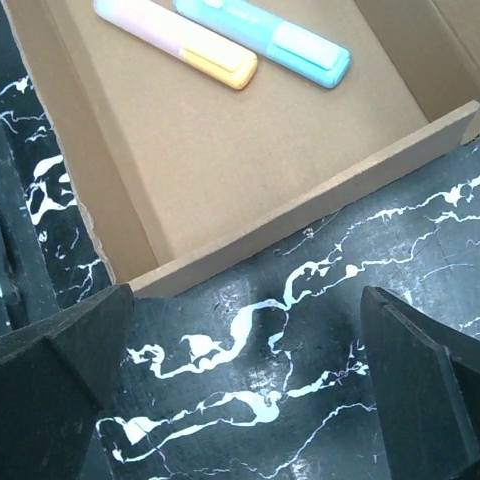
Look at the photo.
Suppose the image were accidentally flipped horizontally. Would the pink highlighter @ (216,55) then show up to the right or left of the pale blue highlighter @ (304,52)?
Right

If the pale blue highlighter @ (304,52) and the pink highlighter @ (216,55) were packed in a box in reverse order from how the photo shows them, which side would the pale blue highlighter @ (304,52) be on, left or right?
Left

